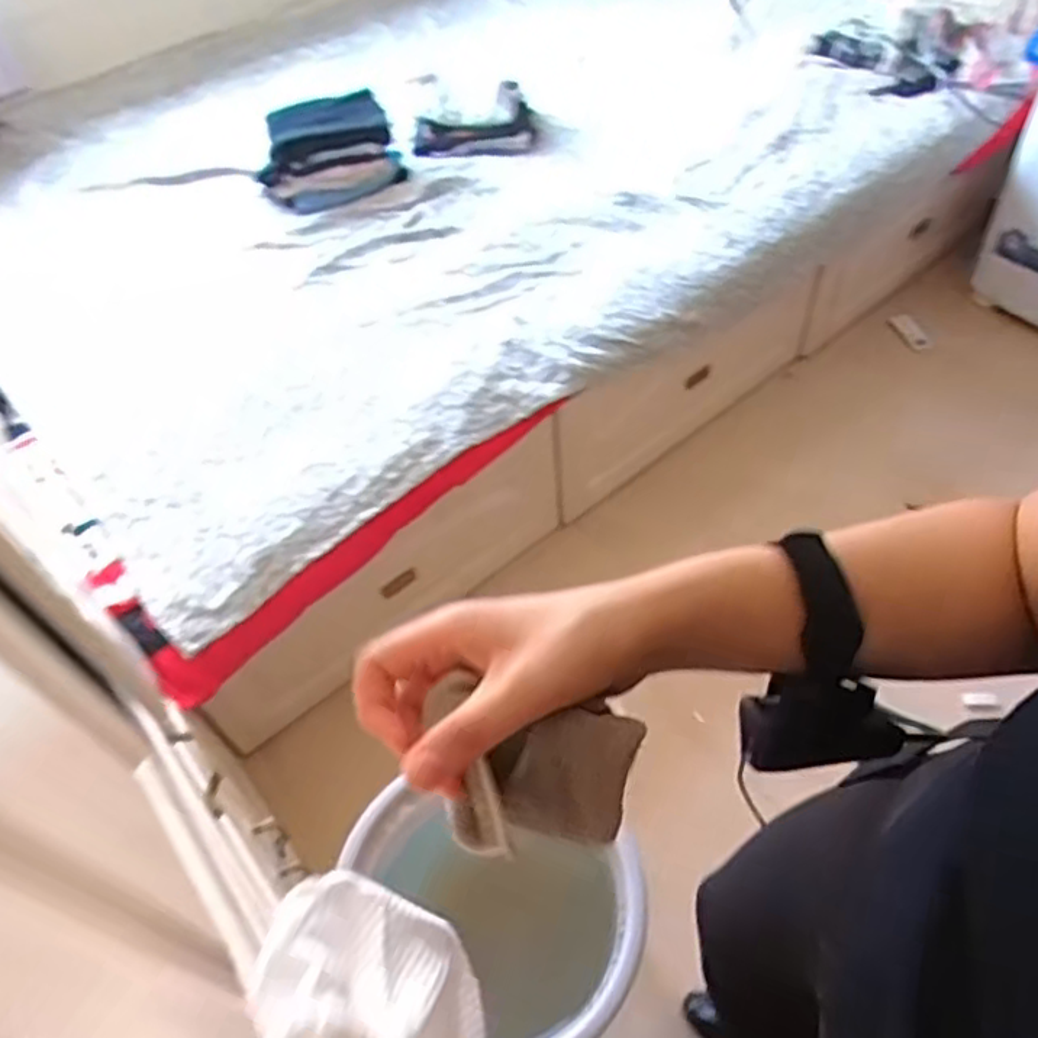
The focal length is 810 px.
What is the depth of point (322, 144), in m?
1.53
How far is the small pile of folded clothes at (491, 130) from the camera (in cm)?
171.6
